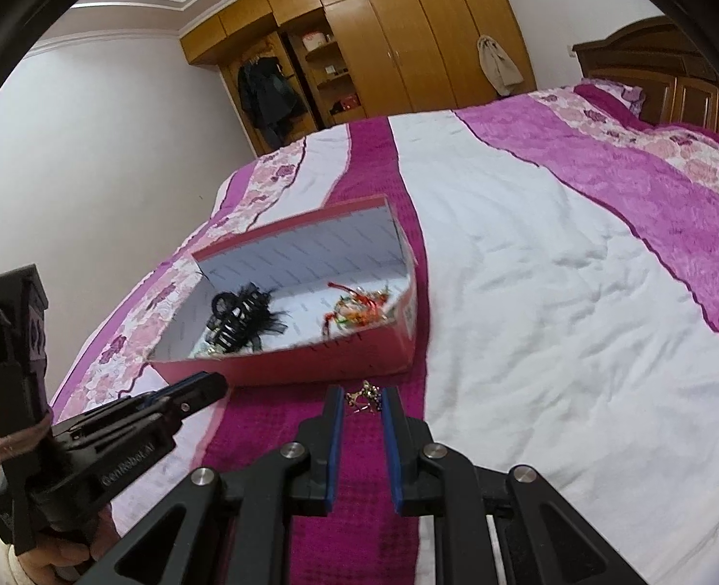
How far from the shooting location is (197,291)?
359 mm

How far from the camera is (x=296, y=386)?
230mm

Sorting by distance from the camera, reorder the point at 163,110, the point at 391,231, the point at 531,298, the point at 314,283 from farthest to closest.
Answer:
the point at 163,110 → the point at 314,283 → the point at 391,231 → the point at 531,298

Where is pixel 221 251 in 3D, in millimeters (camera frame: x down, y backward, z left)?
(-56, -351, 177)

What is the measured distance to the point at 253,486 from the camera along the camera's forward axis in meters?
0.056

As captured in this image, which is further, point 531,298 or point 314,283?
point 314,283

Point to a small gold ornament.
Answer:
(365, 395)

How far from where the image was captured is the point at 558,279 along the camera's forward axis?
8.79 inches

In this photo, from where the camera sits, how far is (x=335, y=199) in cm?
62.1

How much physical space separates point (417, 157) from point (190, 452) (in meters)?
0.847

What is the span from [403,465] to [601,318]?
8.28 inches

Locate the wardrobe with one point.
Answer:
(408,46)

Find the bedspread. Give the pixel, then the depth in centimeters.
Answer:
[529,323], 20.0 centimeters

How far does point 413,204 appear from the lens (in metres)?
0.474

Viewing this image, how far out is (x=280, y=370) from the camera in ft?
0.722

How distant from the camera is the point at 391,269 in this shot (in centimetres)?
33.1

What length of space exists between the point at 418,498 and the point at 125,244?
6.886ft

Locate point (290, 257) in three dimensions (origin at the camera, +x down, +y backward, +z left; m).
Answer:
(-0.044, -0.352, 0.084)

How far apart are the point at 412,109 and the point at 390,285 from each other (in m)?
2.487

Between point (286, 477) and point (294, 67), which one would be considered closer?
point (286, 477)
